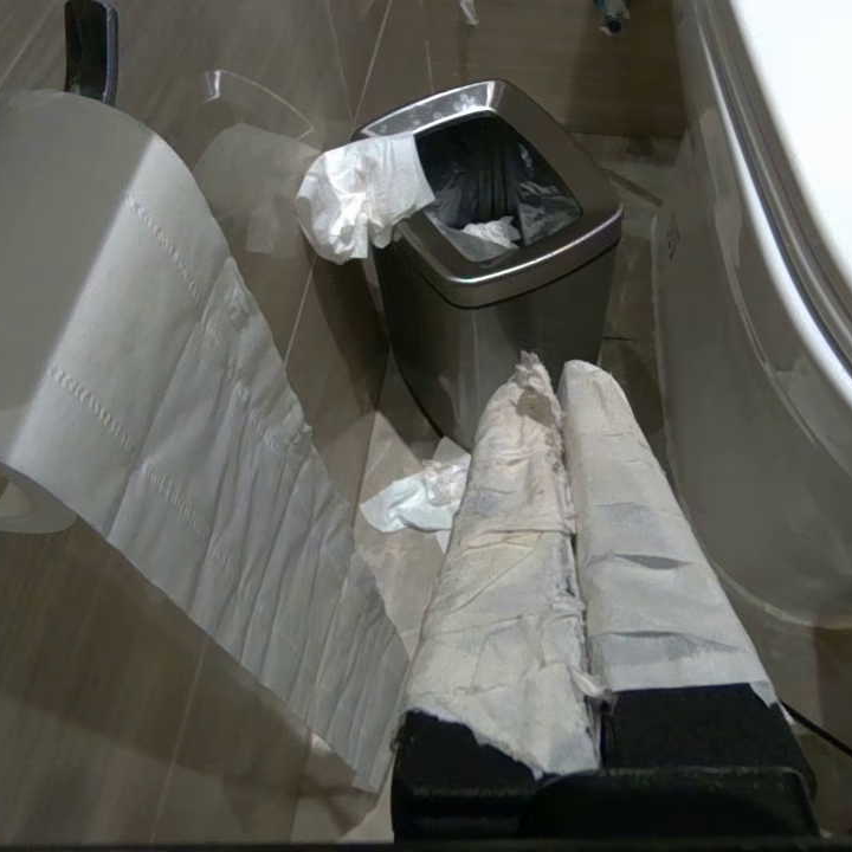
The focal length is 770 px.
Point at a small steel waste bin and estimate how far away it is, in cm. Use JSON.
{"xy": [492, 299], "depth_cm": 60.7}
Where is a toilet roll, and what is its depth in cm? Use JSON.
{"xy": [45, 344], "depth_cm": 17.2}
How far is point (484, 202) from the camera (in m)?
0.80
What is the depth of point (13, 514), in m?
0.19
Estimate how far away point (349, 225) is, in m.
0.62
